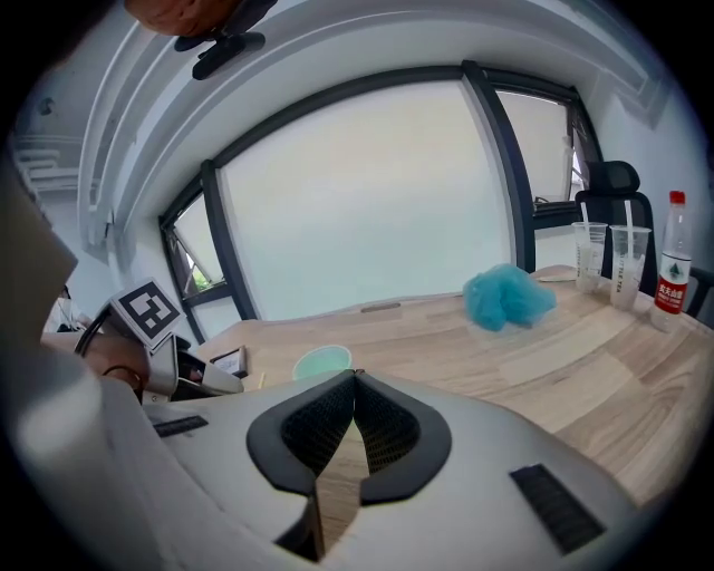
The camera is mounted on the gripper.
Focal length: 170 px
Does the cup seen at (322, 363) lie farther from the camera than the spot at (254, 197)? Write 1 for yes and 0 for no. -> 0
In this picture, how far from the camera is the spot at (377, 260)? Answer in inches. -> 31.8 in
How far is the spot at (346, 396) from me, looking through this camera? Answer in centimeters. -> 9.5 cm
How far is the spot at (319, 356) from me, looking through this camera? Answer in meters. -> 0.206 m
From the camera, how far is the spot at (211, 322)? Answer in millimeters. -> 1187 mm
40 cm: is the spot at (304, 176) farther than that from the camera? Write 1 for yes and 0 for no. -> 1
